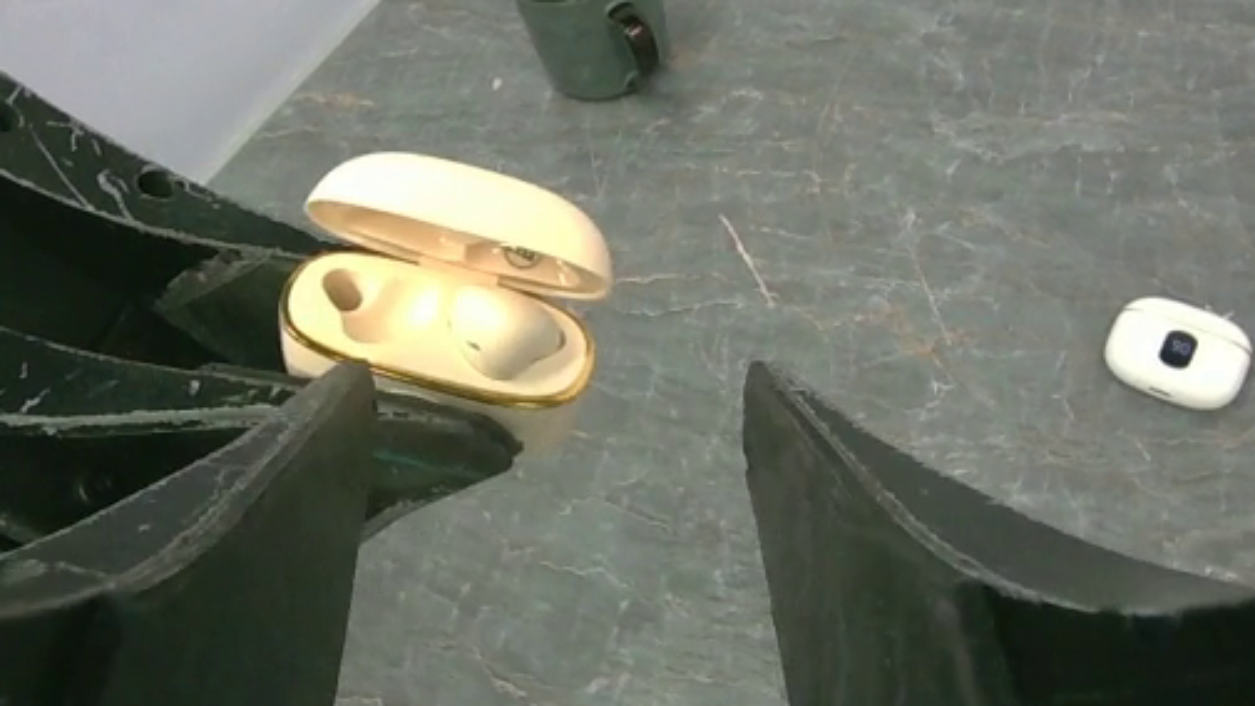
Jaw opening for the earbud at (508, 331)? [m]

roughly 0.018 m

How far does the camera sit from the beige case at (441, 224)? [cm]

Maybe 15.7 cm.

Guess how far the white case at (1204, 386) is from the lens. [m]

Approximately 0.408 m.

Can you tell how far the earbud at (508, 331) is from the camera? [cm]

15.7 cm or so.

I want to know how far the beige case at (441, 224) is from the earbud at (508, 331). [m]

Close to 0.020 m.

